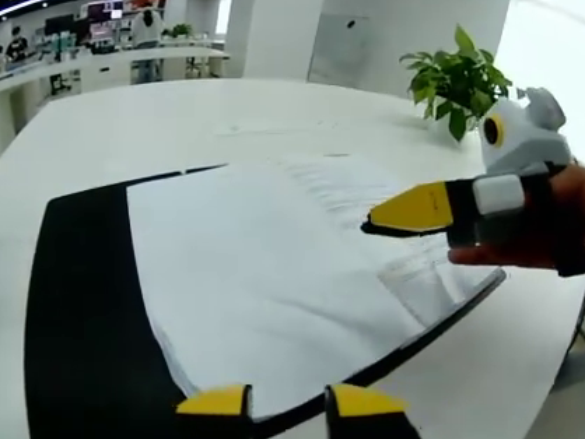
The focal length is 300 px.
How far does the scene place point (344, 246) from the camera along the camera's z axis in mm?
278

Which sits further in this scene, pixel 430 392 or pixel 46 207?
pixel 46 207

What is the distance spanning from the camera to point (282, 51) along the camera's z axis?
2643 millimetres

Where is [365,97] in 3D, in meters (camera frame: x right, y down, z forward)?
(0.308, -0.523, 1.148)

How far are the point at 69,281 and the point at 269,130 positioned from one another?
0.432 m

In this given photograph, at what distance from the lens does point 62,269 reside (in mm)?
201

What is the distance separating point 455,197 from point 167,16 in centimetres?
780.6

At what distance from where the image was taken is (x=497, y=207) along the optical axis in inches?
5.89

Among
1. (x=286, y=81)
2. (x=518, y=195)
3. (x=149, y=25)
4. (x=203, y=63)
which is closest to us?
(x=518, y=195)

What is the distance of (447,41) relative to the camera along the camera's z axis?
203.8 cm

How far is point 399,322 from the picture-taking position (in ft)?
0.693

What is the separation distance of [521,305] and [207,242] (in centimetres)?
35.8

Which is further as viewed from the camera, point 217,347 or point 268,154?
point 268,154

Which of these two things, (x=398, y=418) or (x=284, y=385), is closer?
(x=398, y=418)

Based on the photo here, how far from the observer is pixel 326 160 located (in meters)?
0.441

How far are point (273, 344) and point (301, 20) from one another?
314.0cm

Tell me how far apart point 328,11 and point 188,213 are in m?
3.764

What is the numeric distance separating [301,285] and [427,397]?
13.3 cm

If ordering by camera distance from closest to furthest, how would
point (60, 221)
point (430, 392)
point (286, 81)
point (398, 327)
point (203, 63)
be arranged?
point (430, 392) → point (398, 327) → point (60, 221) → point (286, 81) → point (203, 63)

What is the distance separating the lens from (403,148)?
0.619m

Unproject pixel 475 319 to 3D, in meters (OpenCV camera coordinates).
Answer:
(0.179, 0.093, 0.235)

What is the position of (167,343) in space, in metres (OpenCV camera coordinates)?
(-0.084, 0.081, 0.171)

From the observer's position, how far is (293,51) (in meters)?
2.708
